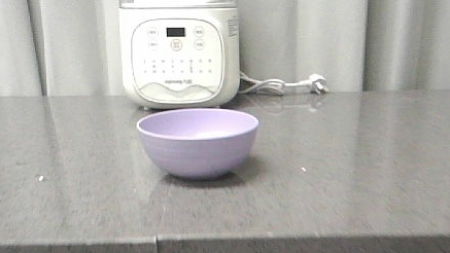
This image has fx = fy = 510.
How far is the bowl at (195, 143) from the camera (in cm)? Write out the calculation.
True size ≈ 11.6 cm
Endpoints: (142, 143), (252, 143)
Size in pixels = 252 - 142 = 110 px
Depth = focal length · true size / size in pixels = 510 · 11.6 / 110 = 53.8 cm
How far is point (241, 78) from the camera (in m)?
1.014
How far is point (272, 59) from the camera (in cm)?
100.7
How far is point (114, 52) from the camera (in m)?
0.999
